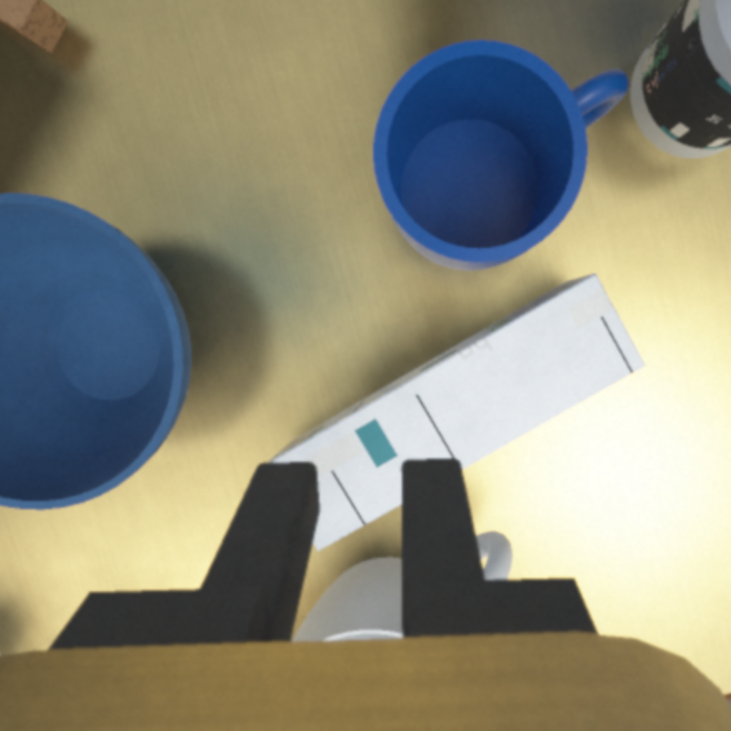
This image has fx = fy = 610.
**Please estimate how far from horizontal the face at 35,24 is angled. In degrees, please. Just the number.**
90

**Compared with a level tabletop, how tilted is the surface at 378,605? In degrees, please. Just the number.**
88

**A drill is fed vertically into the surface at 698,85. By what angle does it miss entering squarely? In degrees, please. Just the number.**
90

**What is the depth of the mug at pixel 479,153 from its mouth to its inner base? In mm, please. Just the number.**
61

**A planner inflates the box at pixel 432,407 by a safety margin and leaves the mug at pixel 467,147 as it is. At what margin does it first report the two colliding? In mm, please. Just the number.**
20

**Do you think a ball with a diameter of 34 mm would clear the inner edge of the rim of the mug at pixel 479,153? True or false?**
true

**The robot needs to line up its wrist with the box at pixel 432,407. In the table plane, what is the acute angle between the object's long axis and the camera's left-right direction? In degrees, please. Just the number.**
31

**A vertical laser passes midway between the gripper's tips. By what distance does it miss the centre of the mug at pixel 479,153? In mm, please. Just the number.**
100

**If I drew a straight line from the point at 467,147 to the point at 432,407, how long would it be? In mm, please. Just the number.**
121

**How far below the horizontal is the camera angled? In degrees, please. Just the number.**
82

